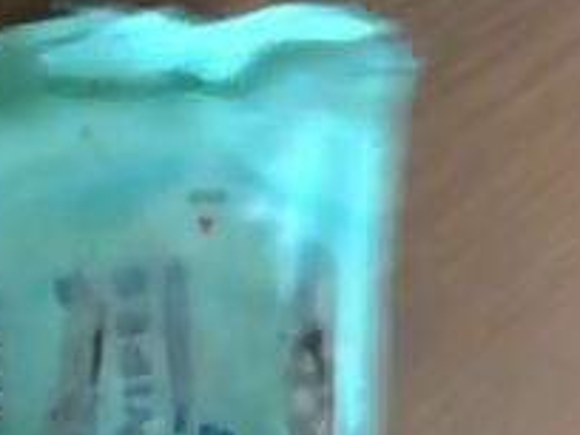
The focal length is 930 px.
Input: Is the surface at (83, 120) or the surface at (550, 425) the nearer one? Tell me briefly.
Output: The surface at (83, 120) is closest.
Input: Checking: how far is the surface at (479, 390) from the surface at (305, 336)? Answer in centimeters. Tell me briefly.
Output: It's about 8.6 cm.
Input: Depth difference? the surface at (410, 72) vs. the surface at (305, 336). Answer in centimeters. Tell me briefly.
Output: My estimate is 5.5 cm.
